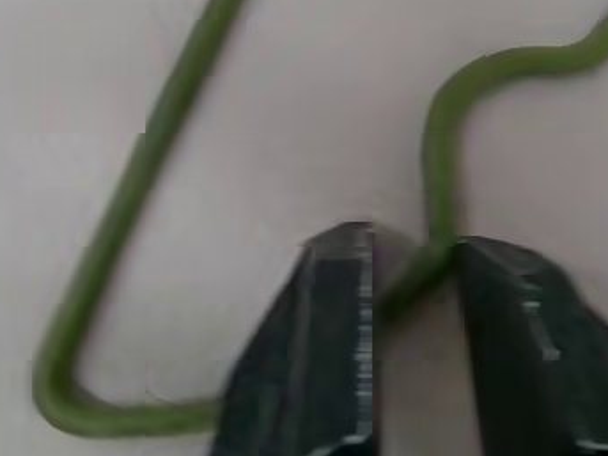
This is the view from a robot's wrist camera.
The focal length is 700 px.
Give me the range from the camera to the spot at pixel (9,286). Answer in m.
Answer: 0.109 metres
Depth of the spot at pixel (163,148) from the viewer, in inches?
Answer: 4.4 inches
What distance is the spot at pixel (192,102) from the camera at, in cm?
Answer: 11.4 centimetres
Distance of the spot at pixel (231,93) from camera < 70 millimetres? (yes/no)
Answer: no
